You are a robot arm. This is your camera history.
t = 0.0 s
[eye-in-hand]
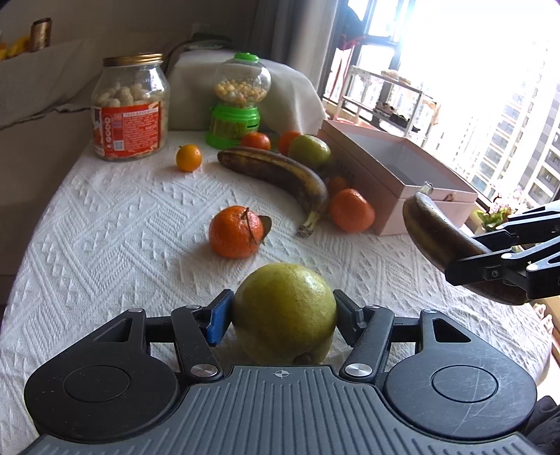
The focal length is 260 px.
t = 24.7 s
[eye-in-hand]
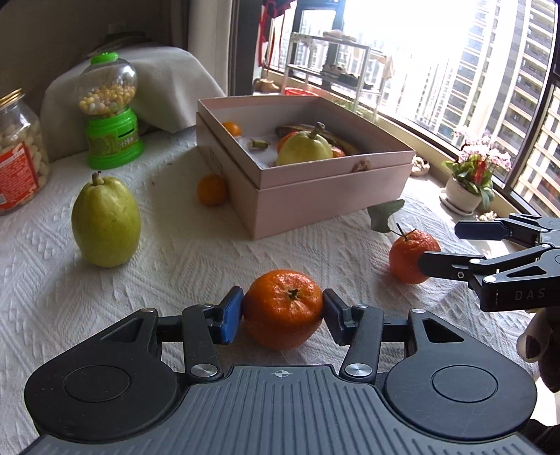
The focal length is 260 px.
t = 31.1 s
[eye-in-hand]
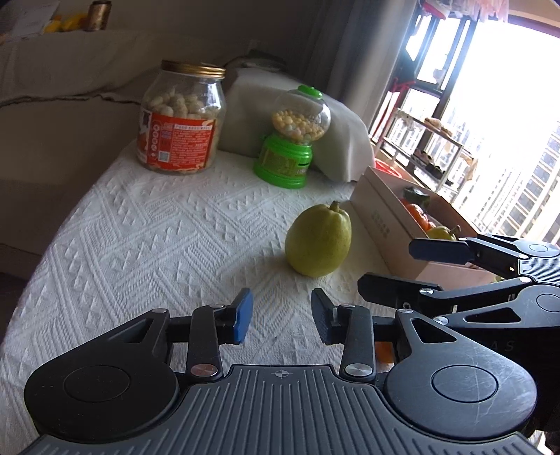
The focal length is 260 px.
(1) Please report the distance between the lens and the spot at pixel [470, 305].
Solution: 107 millimeters
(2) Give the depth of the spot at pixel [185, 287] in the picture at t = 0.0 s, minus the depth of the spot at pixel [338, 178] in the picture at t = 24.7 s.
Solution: -40 millimeters
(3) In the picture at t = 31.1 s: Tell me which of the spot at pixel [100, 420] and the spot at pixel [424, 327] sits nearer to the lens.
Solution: the spot at pixel [100, 420]
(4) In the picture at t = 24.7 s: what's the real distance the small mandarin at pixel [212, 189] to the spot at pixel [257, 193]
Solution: 67 millimeters
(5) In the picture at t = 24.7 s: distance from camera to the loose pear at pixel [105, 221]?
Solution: 146 millimeters
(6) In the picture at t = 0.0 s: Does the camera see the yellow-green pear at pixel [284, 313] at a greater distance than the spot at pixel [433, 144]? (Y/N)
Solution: N
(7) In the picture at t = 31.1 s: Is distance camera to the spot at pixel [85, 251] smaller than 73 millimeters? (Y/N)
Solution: N
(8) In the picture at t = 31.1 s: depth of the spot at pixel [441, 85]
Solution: 2020 millimeters
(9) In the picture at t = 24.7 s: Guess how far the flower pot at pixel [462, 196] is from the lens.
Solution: 1283 millimeters
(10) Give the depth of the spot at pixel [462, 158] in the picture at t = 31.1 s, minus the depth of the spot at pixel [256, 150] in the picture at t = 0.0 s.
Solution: 1392 millimeters
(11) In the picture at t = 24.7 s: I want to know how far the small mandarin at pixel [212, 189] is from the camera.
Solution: 236 millimeters
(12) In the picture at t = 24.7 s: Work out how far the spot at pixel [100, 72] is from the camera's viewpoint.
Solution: 215 millimeters
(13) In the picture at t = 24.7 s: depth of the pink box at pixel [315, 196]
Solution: 221 millimeters
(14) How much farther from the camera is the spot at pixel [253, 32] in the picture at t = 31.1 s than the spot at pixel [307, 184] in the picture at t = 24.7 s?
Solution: 709 millimeters
